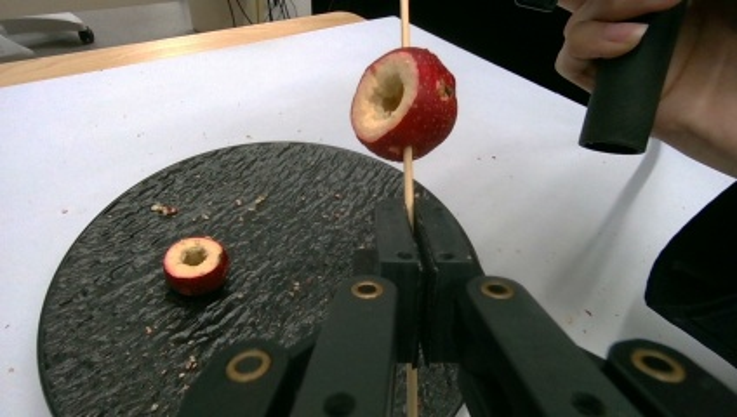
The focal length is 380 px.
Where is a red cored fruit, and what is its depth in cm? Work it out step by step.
Location: (195, 258)
Opposite edges: (196, 237), (196, 294)
Size in the image = 294 − 237 = 57 px
Real size ≈ 2.9 cm
Distance from the camera = focal length × real size / size in the image = 380 × 2.9 / 57 = 19.3 cm
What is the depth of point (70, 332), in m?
0.156
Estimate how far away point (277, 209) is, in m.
0.237
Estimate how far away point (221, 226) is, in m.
0.221
